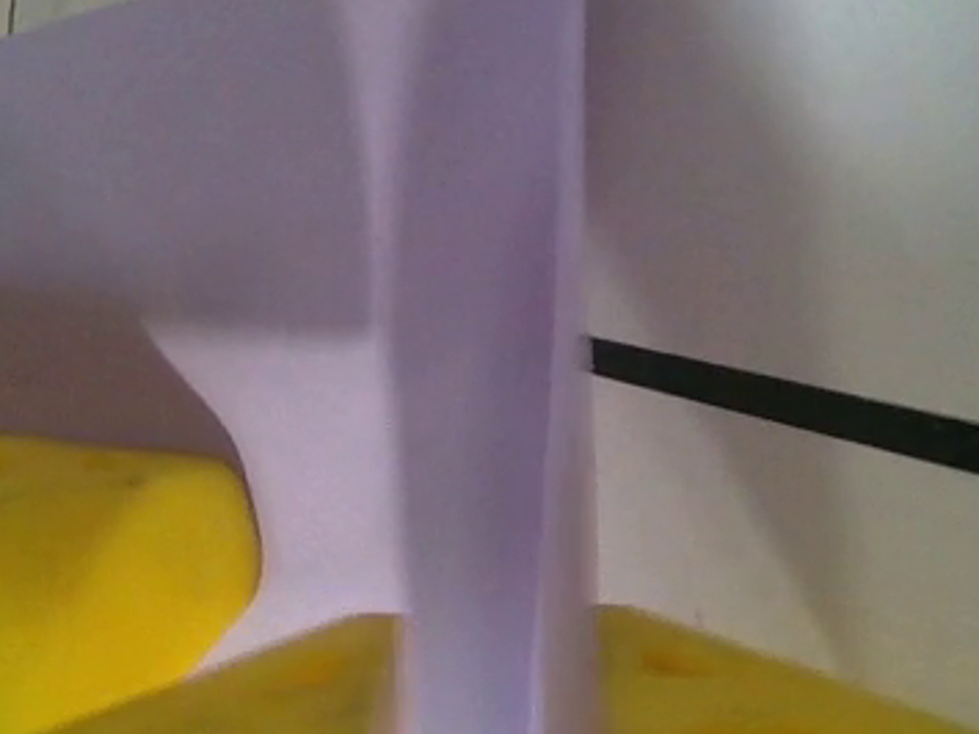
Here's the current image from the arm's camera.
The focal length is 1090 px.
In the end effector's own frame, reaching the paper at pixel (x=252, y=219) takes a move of 0.9 inches left, 1.1 inches up and 1.2 inches forward.
